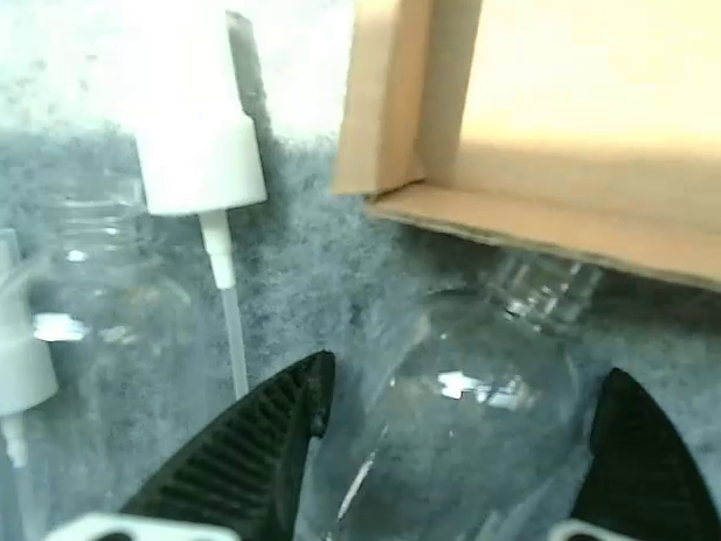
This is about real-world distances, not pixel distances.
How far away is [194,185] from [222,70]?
0.024 meters

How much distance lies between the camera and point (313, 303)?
4.75 inches

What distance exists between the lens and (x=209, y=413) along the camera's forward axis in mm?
132

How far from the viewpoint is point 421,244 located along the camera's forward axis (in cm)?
11.4

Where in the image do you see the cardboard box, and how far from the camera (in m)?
(395,106), 0.079 m

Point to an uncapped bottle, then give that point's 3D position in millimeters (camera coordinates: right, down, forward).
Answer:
(494, 328), at (29, 13, 114)

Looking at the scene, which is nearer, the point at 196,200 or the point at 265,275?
the point at 196,200

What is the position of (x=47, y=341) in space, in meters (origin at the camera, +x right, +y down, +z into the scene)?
(-0.076, 0.017, 0.131)

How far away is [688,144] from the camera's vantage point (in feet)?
0.320

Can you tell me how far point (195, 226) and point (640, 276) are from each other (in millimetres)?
97

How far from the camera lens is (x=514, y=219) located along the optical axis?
0.272 ft

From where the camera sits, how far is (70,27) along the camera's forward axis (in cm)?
11.6

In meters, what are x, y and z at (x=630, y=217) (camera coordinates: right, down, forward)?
(0.053, -0.010, 0.102)

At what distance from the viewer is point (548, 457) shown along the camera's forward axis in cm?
11.9

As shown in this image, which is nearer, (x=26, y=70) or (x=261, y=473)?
(x=261, y=473)

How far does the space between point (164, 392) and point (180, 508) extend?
59mm

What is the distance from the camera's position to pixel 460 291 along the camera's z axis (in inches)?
4.51

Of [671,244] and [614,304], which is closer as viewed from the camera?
[671,244]

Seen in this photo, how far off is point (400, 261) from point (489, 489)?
5.8 centimetres
